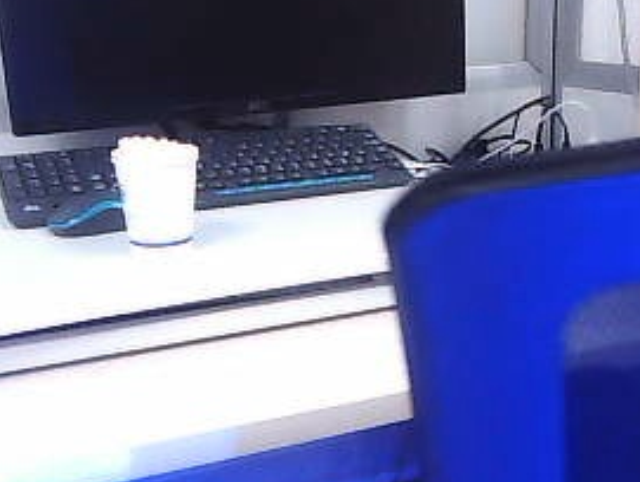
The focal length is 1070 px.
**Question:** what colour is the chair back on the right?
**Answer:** bright blue with a dark edge

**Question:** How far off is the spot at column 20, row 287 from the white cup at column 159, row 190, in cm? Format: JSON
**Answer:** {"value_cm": 15.4}

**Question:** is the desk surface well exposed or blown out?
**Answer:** blown out, very bright

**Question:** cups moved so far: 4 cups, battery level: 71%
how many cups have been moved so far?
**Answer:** 4 cups

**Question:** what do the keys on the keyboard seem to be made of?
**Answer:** plastic

